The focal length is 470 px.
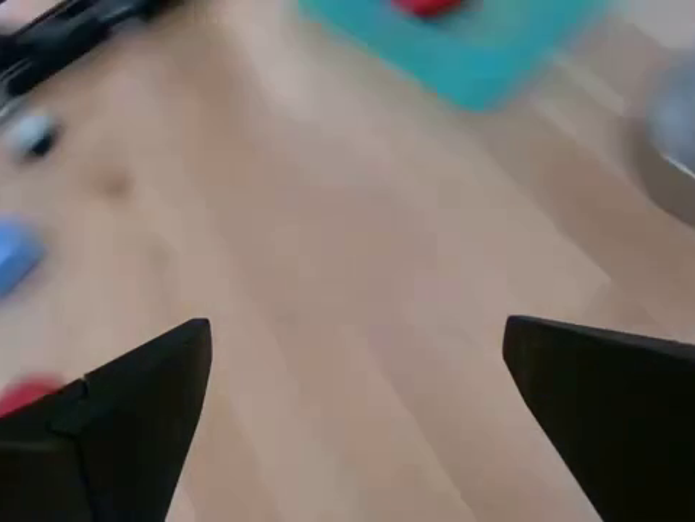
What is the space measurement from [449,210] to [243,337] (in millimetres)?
163

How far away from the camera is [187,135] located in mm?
403

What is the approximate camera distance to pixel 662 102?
0.280 metres

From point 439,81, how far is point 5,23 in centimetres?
53.3

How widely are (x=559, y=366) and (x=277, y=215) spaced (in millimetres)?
282

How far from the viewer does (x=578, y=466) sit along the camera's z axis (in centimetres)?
8.7

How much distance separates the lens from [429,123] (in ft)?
1.152

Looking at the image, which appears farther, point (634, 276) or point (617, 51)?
point (617, 51)

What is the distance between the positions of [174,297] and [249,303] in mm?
62

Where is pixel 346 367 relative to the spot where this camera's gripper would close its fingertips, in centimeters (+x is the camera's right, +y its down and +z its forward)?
(-0.5, 4.8, 18.5)

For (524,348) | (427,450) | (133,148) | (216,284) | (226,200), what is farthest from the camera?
(133,148)

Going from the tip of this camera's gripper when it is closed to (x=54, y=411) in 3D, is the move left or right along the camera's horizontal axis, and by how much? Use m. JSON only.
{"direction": "left", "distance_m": 0.044}

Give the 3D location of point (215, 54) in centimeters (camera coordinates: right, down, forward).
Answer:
(-12.5, -19.5, 43.6)

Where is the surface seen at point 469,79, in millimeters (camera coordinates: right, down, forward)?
(79, -118, 311)

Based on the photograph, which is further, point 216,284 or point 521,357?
point 216,284

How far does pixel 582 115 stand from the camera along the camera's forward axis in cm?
32.6

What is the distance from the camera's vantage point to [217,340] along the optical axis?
0.321 m

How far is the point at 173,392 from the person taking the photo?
0.084 m

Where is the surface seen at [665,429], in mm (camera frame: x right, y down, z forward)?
(44, 23, 67)

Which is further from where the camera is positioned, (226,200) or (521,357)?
(226,200)

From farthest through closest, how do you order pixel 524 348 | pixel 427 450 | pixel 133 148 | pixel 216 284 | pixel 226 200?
1. pixel 133 148
2. pixel 226 200
3. pixel 216 284
4. pixel 427 450
5. pixel 524 348

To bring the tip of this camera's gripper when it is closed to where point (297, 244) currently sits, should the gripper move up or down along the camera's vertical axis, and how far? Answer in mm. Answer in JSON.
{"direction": "up", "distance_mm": 30}

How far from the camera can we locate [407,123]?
35.5 cm

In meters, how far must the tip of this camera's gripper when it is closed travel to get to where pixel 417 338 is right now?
0.189

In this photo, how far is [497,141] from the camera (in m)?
0.333

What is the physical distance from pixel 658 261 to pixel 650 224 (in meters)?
0.024

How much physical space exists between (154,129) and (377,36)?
0.694 ft
